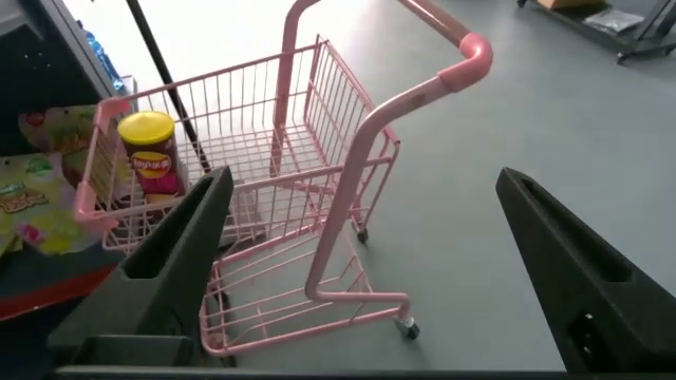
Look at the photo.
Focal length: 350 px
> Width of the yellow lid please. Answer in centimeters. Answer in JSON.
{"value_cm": 7.1}
